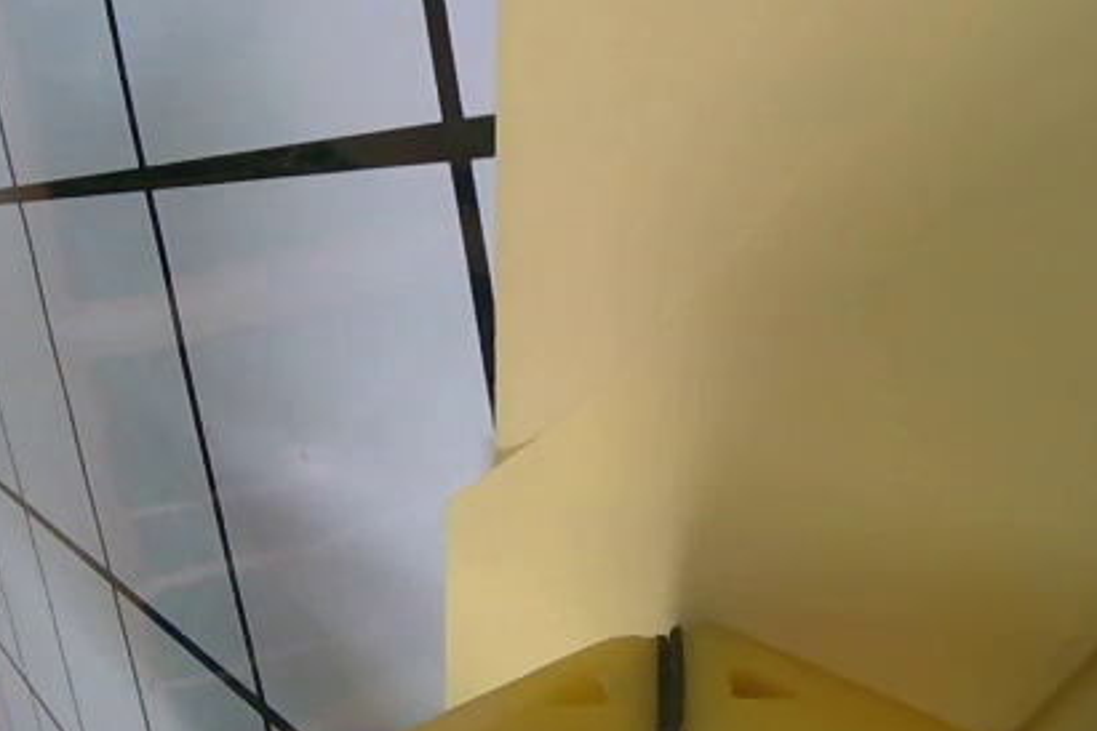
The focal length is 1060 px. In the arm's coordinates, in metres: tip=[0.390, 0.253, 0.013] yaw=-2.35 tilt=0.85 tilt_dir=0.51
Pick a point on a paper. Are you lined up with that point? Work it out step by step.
Paper: pixel (956, 412)
Where the gripper would land if lowered vertically: (697, 680)
Offset right in the picture ≈ 0.026 m
Offset up in the picture ≈ 0.032 m
Picture right, in the arm's axes = (cos(yaw), sin(yaw)) = (cos(-2.35), sin(-2.35)) = (-0.703, -0.711)
Picture up, in the arm's axes = (-sin(yaw), cos(yaw)) = (0.711, -0.703)
Move = offset right × picture right + offset up × picture up = 0.026 × (-0.703, -0.711) + 0.032 × (0.711, -0.703) = (0.004, -0.041) m
Goal = tip + move = (0.390, 0.253) + (0.004, -0.041) = (0.394, 0.212) m
Length of the move = √(0.004² + (-0.041)²) = 0.041 m
Lined up (within 0.02 m)? 0.041 ≥ 0.02, so no
